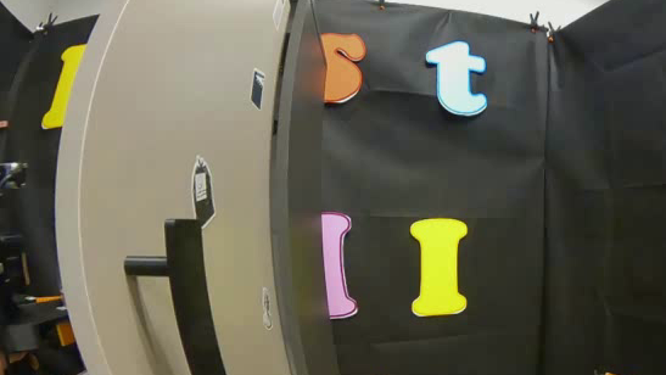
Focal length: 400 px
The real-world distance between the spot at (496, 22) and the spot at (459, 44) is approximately 20.4 centimetres.
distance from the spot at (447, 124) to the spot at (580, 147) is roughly 41.2 centimetres
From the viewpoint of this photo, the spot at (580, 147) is 95.7 centimetres away.
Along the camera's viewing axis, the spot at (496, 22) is 116.5 centimetres out.
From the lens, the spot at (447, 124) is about 111.3 centimetres away.
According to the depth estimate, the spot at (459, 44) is 113.1 centimetres from the camera.
